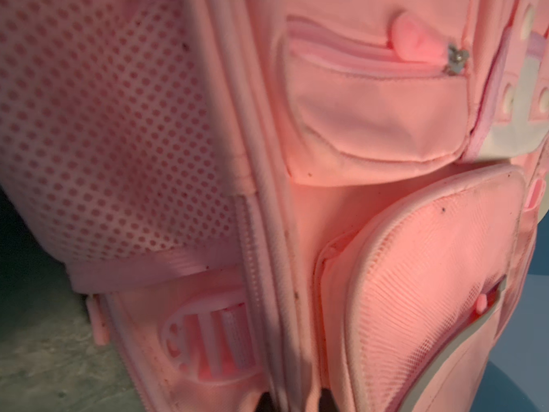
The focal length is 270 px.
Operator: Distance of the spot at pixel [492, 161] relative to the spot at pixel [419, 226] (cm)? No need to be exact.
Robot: 8 centimeters
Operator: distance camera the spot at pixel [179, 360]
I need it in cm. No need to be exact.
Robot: 9 centimeters
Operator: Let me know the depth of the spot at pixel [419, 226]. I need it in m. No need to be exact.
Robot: 0.10 meters
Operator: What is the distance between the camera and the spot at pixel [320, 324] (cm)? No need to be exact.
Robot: 10 centimeters
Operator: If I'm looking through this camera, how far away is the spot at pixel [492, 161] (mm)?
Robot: 142 millimeters
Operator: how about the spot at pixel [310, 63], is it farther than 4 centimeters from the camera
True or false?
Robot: true
